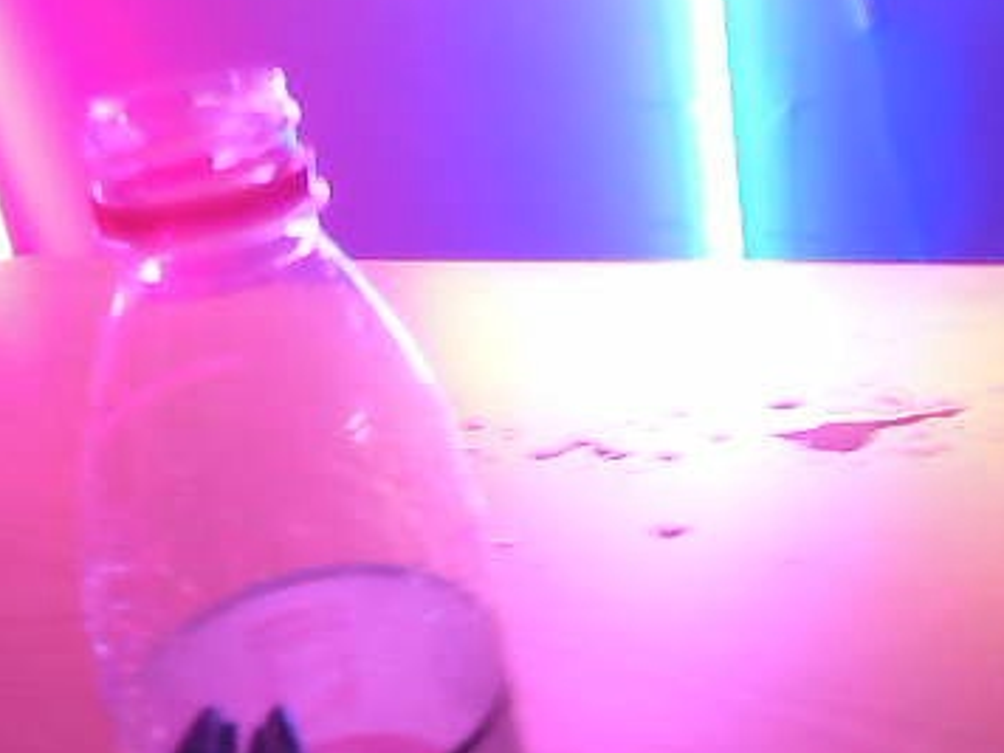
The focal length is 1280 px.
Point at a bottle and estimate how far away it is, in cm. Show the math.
Location: (277, 494)
Edges: (87, 563), (472, 492)
Size in pixels = √((472 − 87)² + (563 − 492)²) = 391 px
Actual size ≈ 5.9 cm
Distance from the camera = focal length × actual size / size in pixels = 1280 × 5.9 / 391 = 19.3 cm
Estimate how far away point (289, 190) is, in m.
0.174
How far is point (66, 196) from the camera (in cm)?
258.0
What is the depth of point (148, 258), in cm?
17.9
